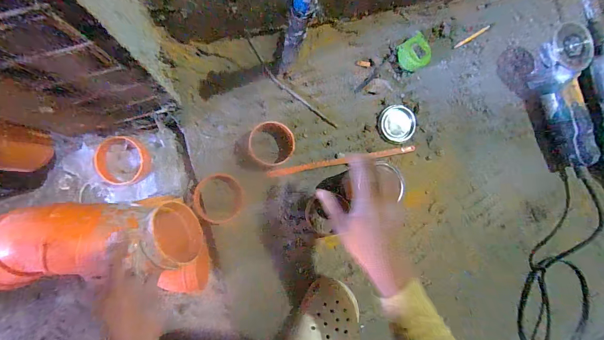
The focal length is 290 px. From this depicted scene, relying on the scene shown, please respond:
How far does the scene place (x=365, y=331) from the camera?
48.3cm

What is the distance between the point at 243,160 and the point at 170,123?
0.146 metres

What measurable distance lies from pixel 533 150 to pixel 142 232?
0.795 meters

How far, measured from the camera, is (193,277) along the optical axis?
48.5 centimetres

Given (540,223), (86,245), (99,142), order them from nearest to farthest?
(86,245), (99,142), (540,223)

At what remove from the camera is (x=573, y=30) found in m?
0.579

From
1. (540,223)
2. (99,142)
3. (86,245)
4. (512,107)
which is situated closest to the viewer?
(86,245)

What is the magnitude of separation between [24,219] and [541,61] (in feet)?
2.955

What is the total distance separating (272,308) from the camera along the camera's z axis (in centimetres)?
53.2

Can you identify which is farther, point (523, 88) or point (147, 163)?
point (523, 88)

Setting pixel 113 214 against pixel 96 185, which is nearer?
pixel 113 214

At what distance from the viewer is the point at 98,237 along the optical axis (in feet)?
1.137

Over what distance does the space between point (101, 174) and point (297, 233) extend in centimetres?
38.3

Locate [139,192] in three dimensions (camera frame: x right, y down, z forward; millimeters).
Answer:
(-304, 42, 542)

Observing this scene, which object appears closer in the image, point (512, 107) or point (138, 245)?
point (138, 245)

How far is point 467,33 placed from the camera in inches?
25.51

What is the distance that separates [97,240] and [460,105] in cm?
70.5

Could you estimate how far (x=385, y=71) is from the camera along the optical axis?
0.607 meters

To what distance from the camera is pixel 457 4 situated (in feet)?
2.100

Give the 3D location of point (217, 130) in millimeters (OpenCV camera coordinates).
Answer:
(-164, -76, 558)

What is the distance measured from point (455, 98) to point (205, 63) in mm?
532

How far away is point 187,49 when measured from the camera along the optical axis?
0.532 meters

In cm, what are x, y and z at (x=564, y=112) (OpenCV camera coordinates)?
(54.6, -11.9, 60.1)
